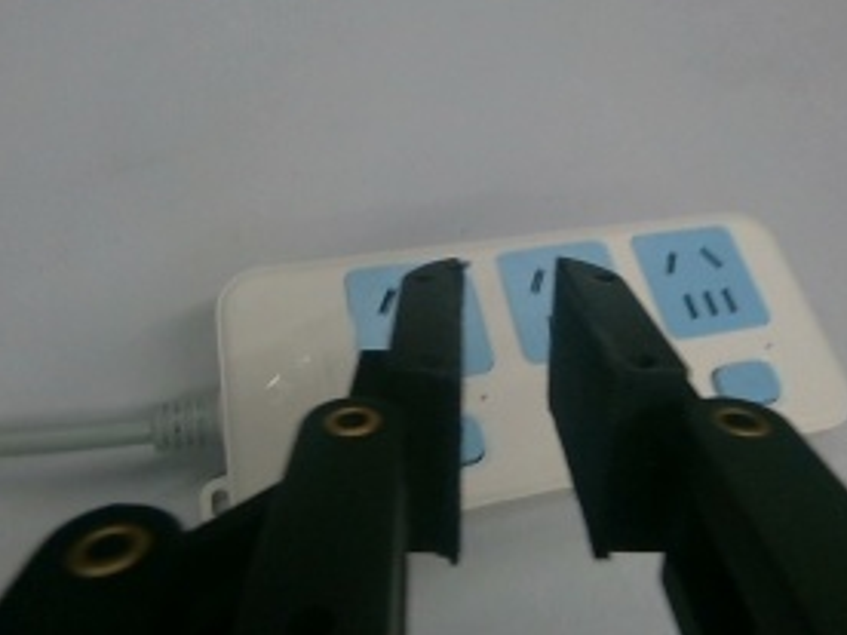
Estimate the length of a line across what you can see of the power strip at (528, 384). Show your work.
Actual size ≈ 6.9 cm
Endpoints: (511, 241), (541, 490)
Size in pixels = sqrt((541 - 511)^2 + (490 - 241)^2) = 251 px
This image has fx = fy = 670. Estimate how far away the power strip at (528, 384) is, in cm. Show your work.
Distance from the camera = focal length * actual size / size in pixels = 670 * 6.9 / 251 = 18.4 cm
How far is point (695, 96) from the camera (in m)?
0.277
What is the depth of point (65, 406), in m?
0.183
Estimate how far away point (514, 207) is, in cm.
23.6
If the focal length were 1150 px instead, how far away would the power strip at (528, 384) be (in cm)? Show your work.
Distance from the camera = focal length * actual size / size in pixels = 1150 * 6.9 / 251 = 31.6 cm
